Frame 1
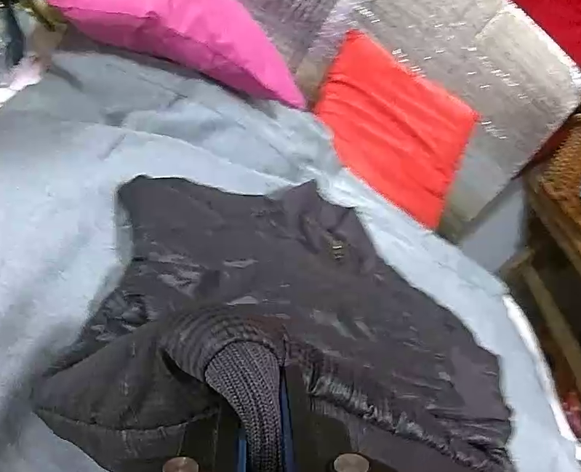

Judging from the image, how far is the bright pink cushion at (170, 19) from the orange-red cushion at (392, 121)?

62.3 cm

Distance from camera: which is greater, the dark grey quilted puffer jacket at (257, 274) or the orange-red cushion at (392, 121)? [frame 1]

the orange-red cushion

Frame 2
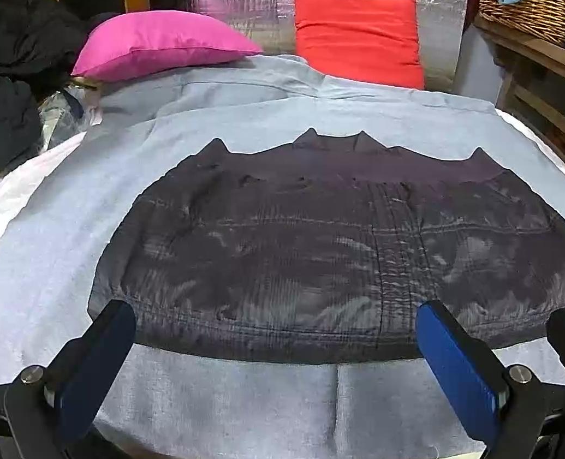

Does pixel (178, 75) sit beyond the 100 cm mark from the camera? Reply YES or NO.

NO

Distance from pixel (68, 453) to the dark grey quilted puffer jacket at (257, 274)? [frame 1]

23.0 cm

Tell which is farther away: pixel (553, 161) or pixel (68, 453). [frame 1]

pixel (553, 161)

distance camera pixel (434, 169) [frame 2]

43.2 cm

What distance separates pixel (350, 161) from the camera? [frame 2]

43.6 cm

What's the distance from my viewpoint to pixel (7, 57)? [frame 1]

46.2 cm

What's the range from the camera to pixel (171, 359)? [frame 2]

26.2 cm

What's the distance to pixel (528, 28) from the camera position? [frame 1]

91.2 cm

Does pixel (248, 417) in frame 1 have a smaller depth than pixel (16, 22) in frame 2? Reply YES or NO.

YES

